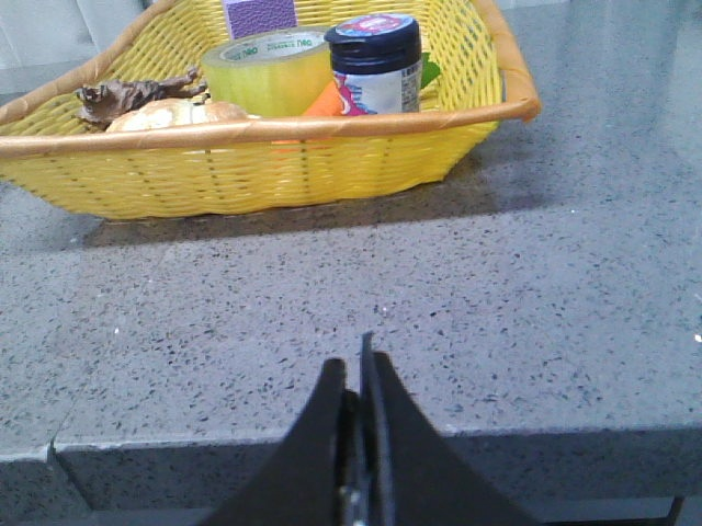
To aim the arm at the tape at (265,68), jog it 2.3 inches to the left and 2.3 inches up.
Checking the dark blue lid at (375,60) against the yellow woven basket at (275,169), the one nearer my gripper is the yellow woven basket.
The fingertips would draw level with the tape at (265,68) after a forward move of 11.0 inches.
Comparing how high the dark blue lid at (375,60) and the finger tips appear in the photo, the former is higher.
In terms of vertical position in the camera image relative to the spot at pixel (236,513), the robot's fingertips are further up.
